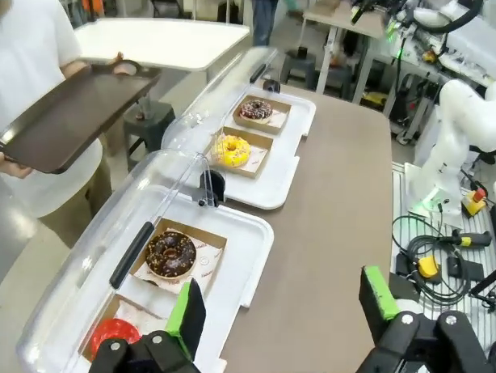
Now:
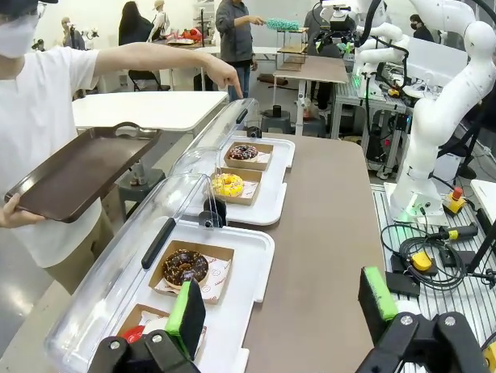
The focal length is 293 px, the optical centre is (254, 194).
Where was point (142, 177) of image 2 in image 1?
[148, 112]
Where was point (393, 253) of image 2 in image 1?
[400, 251]
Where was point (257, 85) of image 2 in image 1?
[284, 20]
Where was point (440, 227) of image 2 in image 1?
[454, 230]
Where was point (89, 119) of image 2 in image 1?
[96, 48]
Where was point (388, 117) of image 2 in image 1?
[418, 82]
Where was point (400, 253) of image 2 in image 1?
[407, 252]
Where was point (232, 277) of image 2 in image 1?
[220, 270]
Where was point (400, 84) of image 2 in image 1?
[436, 51]
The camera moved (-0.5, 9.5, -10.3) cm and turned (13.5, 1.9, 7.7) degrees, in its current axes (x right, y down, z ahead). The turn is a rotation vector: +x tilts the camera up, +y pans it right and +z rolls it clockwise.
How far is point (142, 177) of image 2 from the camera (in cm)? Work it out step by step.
In image 1: (148, 112)
Lens distortion: too large to triangulate
Depth ≈ 173.0 cm
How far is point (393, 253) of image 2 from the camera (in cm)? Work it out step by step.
In image 1: (400, 251)
Lens distortion: too large to triangulate
Depth ≈ 79.0 cm
